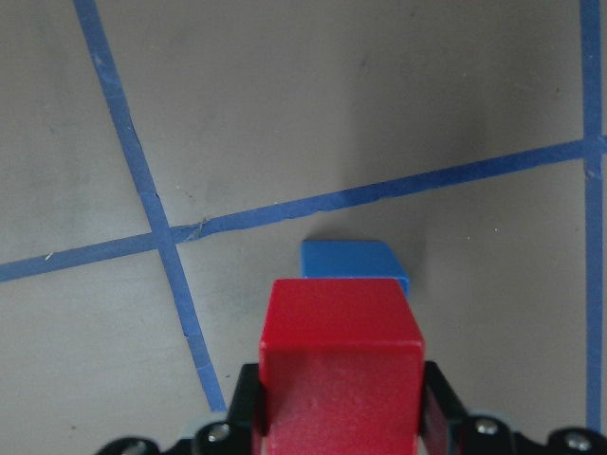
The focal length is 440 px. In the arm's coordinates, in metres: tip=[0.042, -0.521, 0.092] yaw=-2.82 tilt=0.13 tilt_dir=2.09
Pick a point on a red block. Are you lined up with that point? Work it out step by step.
Red block: pixel (342, 343)
Where the gripper would land: (337, 386)
Gap right in the picture ≈ -0.001 m
Gap up in the picture ≈ 0.030 m
Picture right, in the arm's axes = (cos(yaw), sin(yaw)) = (cos(-2.82), sin(-2.82)) = (-0.949, -0.316)
Picture up, in the arm's axes = (-sin(yaw), cos(yaw)) = (0.316, -0.949)
Move = gap right × picture right + gap up × picture up = -0.001 × (-0.949, -0.316) + 0.030 × (0.316, -0.949) = (0.010, -0.028) m
Target = tip + move = (0.042, -0.521) + (0.010, -0.028) = (0.052, -0.549) m
Distance to move = √(0.010² + (-0.028)²) = 0.030 m
Lined up (within 0.02 m)? 0.030 ≥ 0.02, so no
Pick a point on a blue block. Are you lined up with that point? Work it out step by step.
Blue block: pixel (325, 258)
Where the gripper would land: (337, 386)
Gap right in the picture ≈ 0.001 m
Gap up in the picture ≈ 0.027 m
Picture right, in the arm's axes = (cos(yaw), sin(yaw)) = (cos(-2.82), sin(-2.82)) = (-0.949, -0.316)
Picture up, in the arm's axes = (-sin(yaw), cos(yaw)) = (0.316, -0.949)
Move = gap right × picture right + gap up × picture up = 0.001 × (-0.949, -0.316) + 0.027 × (0.316, -0.949) = (0.008, -0.026) m
Target = tip + move = (0.042, -0.521) + (0.008, -0.026) = (0.050, -0.547) m
Distance to move = √(0.008² + (-0.026)²) = 0.027 m
Lined up (within 0.02 m)? 0.027 ≥ 0.02, so no
